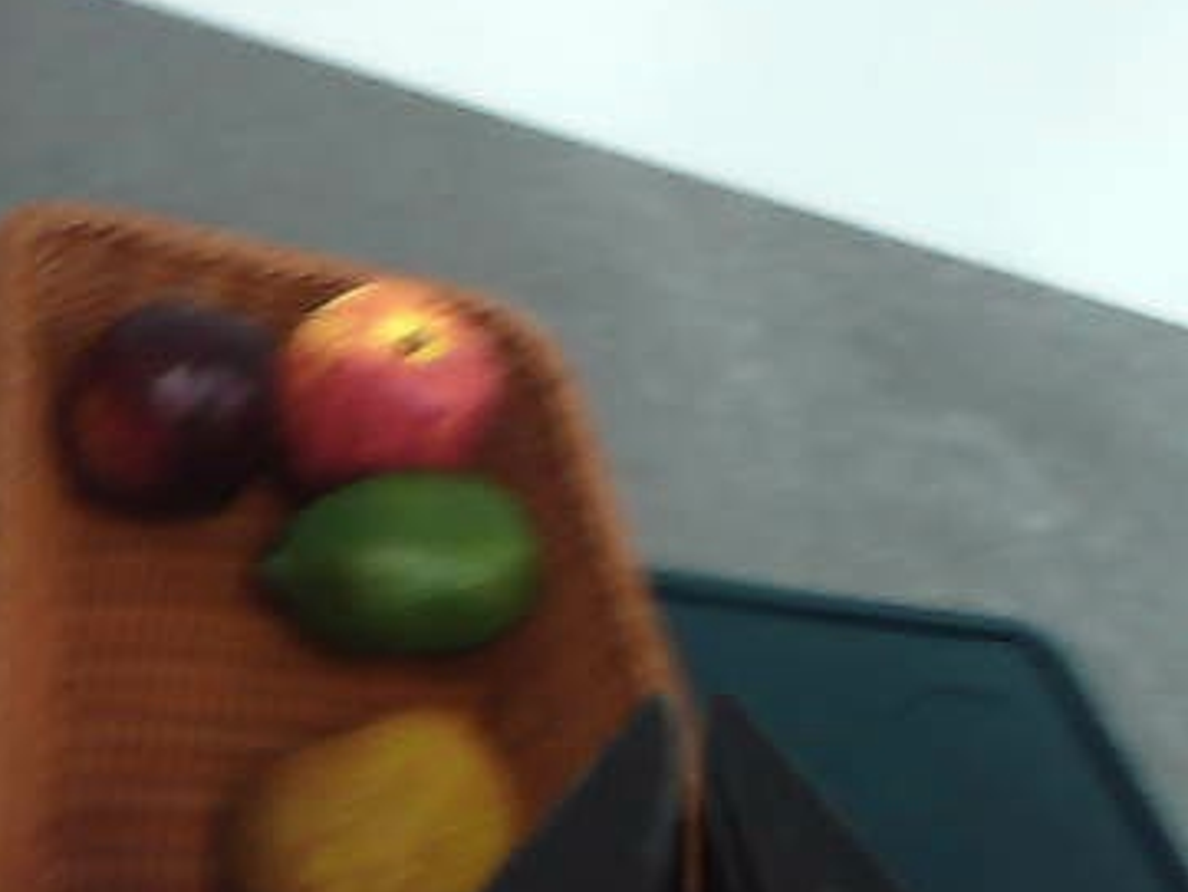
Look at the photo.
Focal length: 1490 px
(1) What would a ruler say the glossy green fruit at (409, 564) is, lengthwise?
a) 0.08 m
b) 0.69 m
c) 0.17 m
d) 0.34 m
Solution: a) 0.08 m
(2) The red apple at (396, 383) width?
a) 0.13 m
b) 0.04 m
c) 0.07 m
d) 0.02 m
Solution: c) 0.07 m
(3) width of the glossy green fruit at (409, 564)?
a) 0.01 m
b) 0.03 m
c) 0.05 m
Solution: c) 0.05 m
(4) please estimate depth for the red apple at (396, 383)
a) 0.27 m
b) 0.47 m
Solution: b) 0.47 m
(5) How far into the scene is the dark purple fruit at (166, 409), counting from the camera?
a) 0.43 m
b) 0.21 m
Solution: a) 0.43 m
(6) Find the distance between the glossy green fruit at (409, 564) and the dark purple fruit at (166, 409).
a) 0.16 m
b) 0.08 m
c) 0.04 m
d) 0.32 m
Solution: b) 0.08 m
